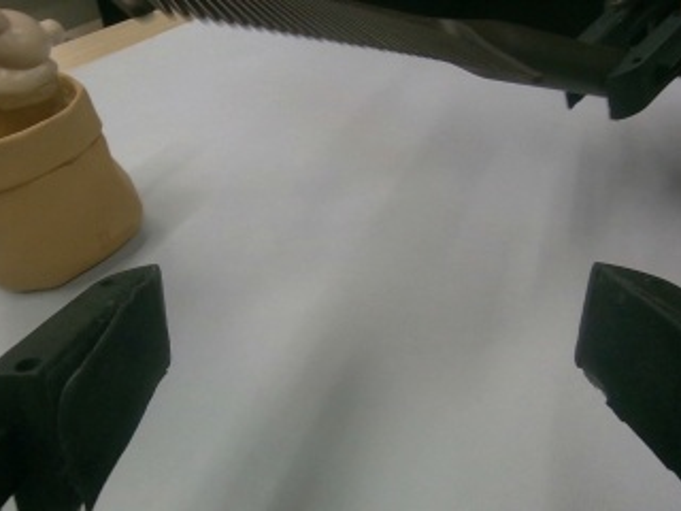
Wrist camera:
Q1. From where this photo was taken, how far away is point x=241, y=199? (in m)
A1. Roughly 0.271 metres.

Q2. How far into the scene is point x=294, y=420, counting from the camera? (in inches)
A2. 7.0 inches.

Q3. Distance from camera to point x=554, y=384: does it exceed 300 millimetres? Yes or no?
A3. No

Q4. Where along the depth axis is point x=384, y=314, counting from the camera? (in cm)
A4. Around 21.9 centimetres.

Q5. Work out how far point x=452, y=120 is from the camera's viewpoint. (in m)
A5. 0.354 metres or so.

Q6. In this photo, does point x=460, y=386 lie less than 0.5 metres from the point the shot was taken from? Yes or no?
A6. Yes

